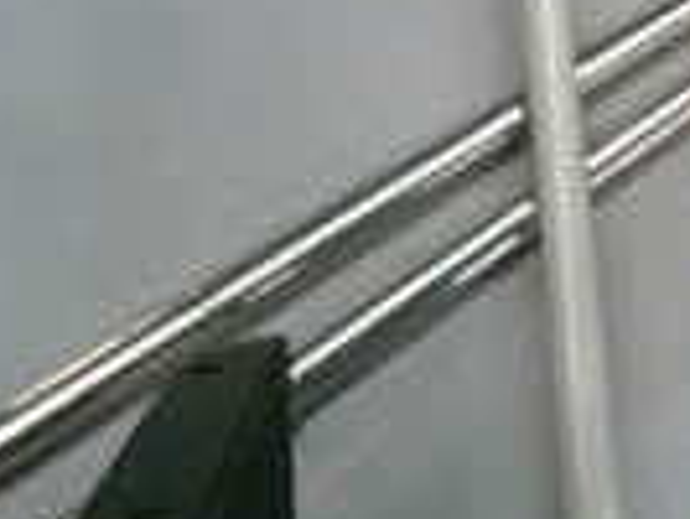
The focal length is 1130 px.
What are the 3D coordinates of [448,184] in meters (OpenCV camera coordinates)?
(0.014, -0.010, 0.147)

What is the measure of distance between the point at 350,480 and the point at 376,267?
0.089 ft

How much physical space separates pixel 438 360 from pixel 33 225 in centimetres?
5.4

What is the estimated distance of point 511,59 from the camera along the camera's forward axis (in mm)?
152

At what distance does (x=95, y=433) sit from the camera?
0.140 meters

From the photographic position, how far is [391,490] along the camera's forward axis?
138 millimetres

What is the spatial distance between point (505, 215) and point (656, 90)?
0.027m

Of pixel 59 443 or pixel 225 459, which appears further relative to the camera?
pixel 59 443

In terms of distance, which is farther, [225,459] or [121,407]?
[121,407]

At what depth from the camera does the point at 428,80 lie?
151 mm

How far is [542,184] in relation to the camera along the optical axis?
0.146 metres

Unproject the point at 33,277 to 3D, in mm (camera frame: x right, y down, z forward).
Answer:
(-38, 3, 145)

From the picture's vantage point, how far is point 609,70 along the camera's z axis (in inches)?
5.94

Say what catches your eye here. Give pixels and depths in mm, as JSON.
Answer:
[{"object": "white stick", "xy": [573, 365], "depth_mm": 141}]

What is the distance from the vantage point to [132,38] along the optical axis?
15.2 cm

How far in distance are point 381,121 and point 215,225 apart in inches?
1.00

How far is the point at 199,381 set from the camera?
0.093m
